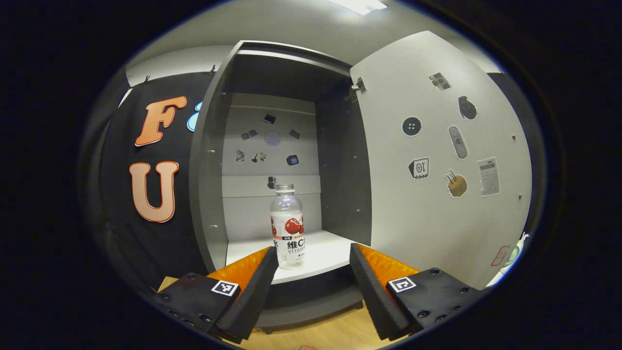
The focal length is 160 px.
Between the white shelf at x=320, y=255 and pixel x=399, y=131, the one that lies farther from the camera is the white shelf at x=320, y=255.
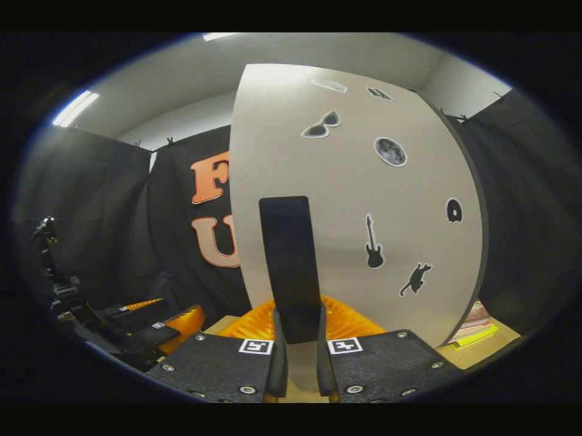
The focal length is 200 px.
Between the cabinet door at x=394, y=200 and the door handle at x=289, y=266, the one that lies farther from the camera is the cabinet door.
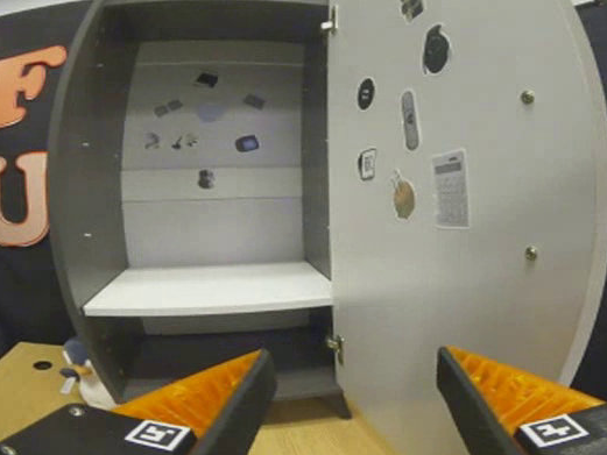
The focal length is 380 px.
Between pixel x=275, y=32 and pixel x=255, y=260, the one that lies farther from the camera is pixel x=255, y=260.
